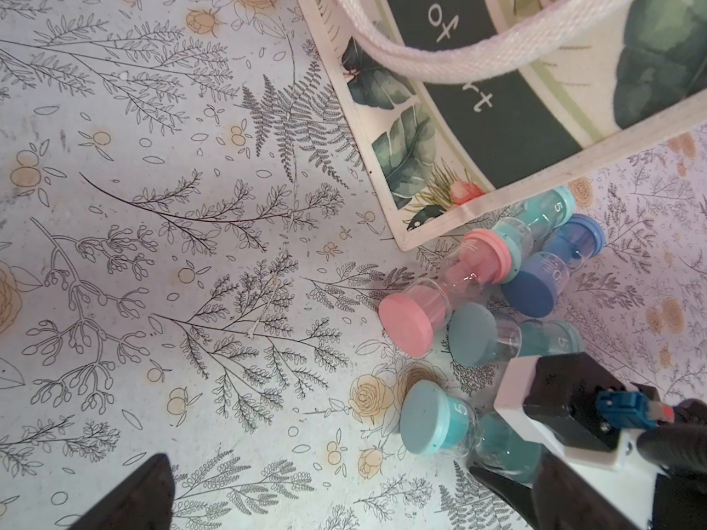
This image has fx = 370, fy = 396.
### I need to line up with the canvas bag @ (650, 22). How far sideways in millimetres? No need to be exact.
right by 108 mm

### remaining fingertip advance to the canvas bag in millimetres? No need to be exact.
approx. 96 mm

### Tell me whether the hand should shift up or down, as the wrist camera sees it, to point at the canvas bag.
up

